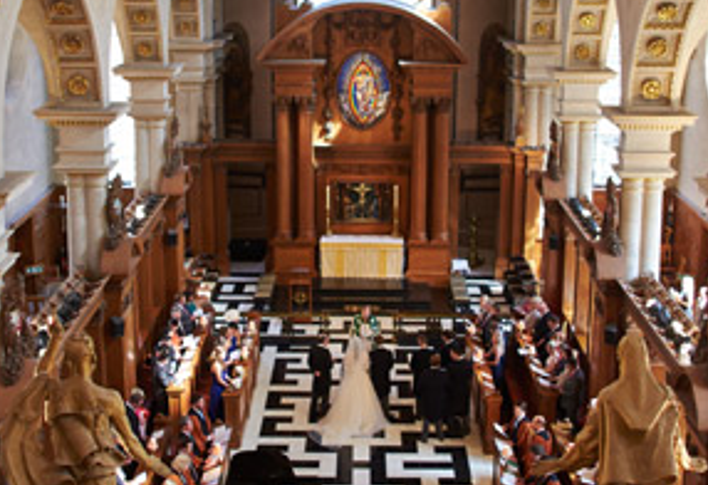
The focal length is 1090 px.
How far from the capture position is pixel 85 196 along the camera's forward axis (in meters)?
16.5

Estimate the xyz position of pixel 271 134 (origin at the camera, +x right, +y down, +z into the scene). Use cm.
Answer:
(-210, -273, 2751)

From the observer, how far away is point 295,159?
23848 mm

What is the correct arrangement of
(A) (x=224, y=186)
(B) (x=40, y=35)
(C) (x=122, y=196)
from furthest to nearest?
(A) (x=224, y=186) → (C) (x=122, y=196) → (B) (x=40, y=35)

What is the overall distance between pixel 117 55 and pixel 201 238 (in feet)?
16.1

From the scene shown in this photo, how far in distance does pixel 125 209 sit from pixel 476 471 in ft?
23.3

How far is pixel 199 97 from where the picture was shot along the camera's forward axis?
2500 centimetres

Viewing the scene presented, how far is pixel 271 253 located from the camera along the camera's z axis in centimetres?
2528

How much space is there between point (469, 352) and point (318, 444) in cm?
325

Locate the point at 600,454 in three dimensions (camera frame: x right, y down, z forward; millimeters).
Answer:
(1522, 1301, 6888)

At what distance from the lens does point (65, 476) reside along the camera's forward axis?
7.05 metres

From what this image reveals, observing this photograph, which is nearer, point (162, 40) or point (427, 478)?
point (427, 478)

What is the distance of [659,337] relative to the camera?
47.4ft

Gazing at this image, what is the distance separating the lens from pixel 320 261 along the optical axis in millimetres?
24388

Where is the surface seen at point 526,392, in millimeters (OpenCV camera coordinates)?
(2785, 2409, 17967)

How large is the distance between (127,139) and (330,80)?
5.73m

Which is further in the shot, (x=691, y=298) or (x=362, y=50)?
(x=362, y=50)

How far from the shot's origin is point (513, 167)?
2628cm

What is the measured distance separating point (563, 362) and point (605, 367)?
33.5 inches

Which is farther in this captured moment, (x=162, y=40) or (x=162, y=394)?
(x=162, y=40)

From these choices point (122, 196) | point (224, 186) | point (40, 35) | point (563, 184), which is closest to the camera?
point (40, 35)

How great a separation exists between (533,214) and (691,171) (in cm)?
474

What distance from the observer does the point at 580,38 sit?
19873 mm
